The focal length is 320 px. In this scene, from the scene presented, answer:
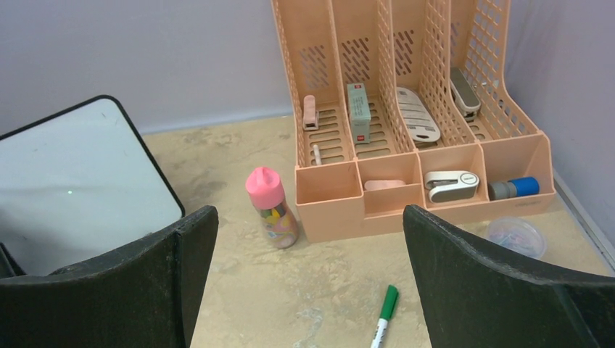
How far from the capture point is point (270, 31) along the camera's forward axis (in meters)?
0.565

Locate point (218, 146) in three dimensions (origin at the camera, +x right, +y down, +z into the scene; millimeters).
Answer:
(-190, -65, 632)

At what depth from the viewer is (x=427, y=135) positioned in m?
0.517

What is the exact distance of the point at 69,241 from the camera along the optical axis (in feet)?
1.409

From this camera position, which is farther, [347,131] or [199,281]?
[347,131]

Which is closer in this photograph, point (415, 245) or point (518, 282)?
point (518, 282)

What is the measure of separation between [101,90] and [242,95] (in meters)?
0.296

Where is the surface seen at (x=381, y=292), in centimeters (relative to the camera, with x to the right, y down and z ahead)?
(8.3, 13.8, 38.3)

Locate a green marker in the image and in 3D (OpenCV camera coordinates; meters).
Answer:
[382, 315], at (0.078, 0.155, 0.356)

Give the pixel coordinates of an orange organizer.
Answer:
(406, 109)

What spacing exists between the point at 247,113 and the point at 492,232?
1.724 ft

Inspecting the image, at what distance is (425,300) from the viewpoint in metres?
0.124

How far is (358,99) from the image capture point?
555mm

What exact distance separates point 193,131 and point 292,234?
38.9 centimetres

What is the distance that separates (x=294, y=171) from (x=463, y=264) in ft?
1.518

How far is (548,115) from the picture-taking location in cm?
50.5

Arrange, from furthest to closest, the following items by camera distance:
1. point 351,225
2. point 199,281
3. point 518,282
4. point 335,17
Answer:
1. point 335,17
2. point 351,225
3. point 199,281
4. point 518,282

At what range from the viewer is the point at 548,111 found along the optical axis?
504 mm

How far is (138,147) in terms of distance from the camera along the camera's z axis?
1.432 feet
